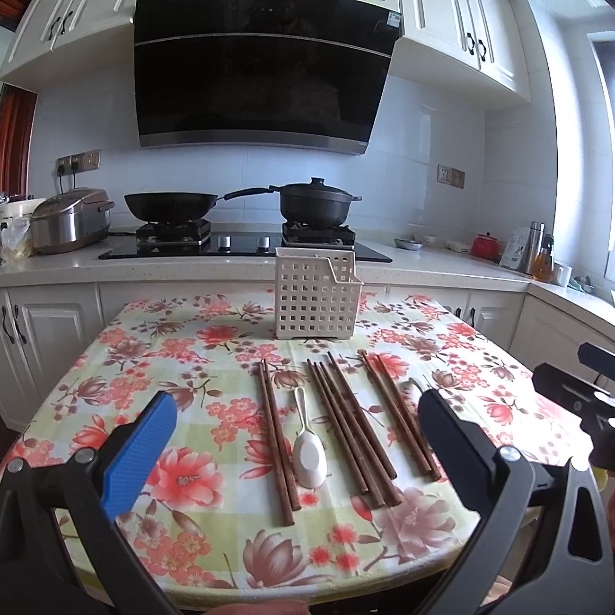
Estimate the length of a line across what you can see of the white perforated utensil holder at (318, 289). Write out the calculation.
Actual span ≈ 14.4 cm
Edges: (275, 293), (359, 294)
Span in the image = sqrt((359 - 275)^2 + (294 - 293)^2) = 84 px
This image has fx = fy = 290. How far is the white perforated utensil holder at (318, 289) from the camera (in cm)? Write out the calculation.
Distance = focal length * actual span / span in the image = 290 * 14.4 / 84 = 49.7 cm
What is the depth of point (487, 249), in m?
1.14
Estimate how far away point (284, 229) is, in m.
0.92
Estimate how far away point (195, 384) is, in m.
0.37
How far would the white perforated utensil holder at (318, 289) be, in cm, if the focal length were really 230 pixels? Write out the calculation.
Distance = focal length * actual span / span in the image = 230 * 14.4 / 84 = 39.4 cm
